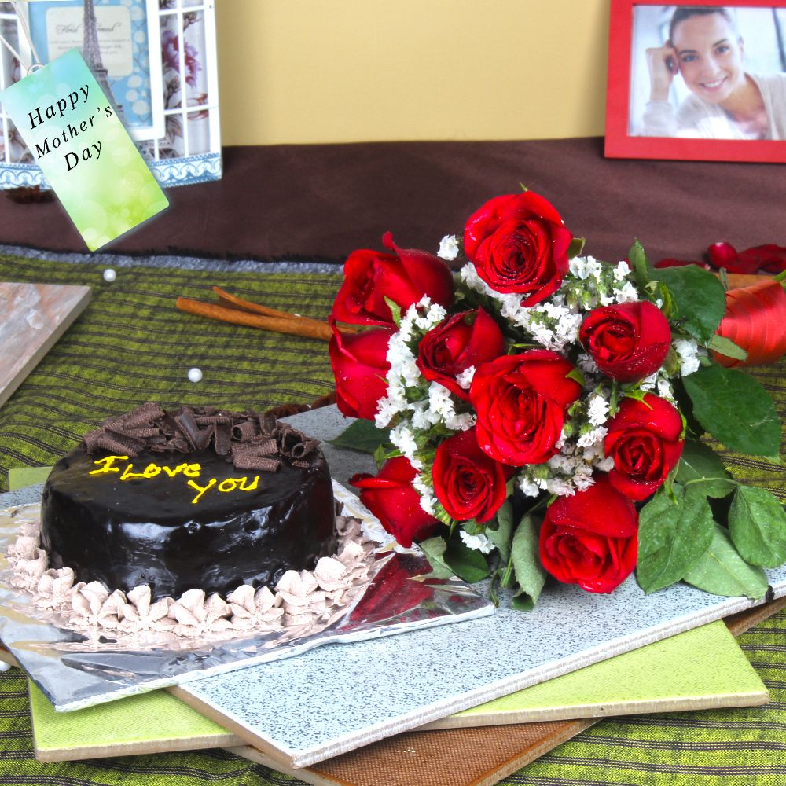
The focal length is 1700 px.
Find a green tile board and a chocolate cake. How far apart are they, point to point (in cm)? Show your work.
Green tile board: at (552, 698), depth ≈ 87.2 cm
Chocolate cake: at (189, 502), depth ≈ 92.4 cm
Gap across the image ≈ 21.5 cm
Depth gap = 92.4 − 87.2 = 5.2 cm
Distance = √(gap across the image² + depth gap²) = √(21.5² + 5.2²) = 22.1 cm
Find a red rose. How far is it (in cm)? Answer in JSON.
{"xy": [390, 284], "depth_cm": 94.0}
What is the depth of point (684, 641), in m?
0.923
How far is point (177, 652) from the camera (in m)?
0.876
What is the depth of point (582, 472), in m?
0.900
